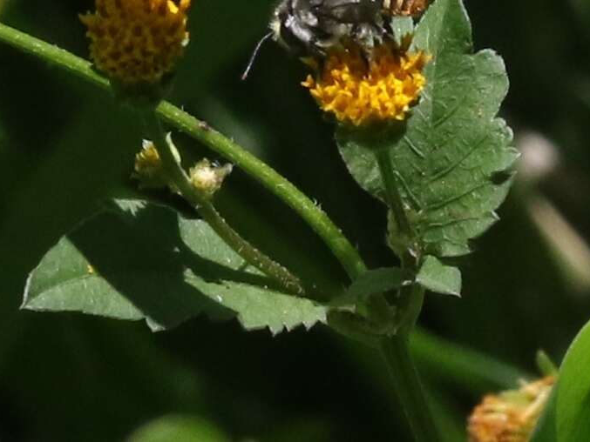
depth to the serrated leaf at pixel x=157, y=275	142mm
